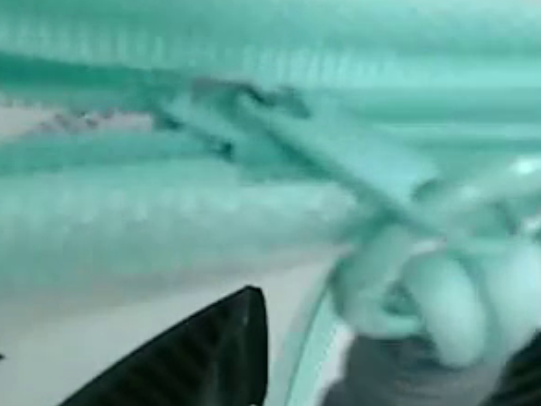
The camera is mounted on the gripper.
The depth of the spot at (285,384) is 0.269 m.
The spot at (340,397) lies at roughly 0.117 m from the camera.
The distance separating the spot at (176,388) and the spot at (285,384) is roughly 0.163 m.
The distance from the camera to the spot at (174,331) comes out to 0.123 m.
